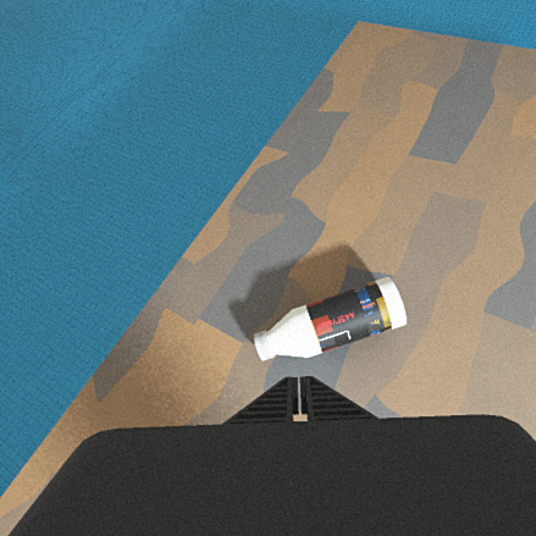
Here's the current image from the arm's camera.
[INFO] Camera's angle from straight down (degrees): 33
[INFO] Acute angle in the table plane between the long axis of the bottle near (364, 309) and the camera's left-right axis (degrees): 14
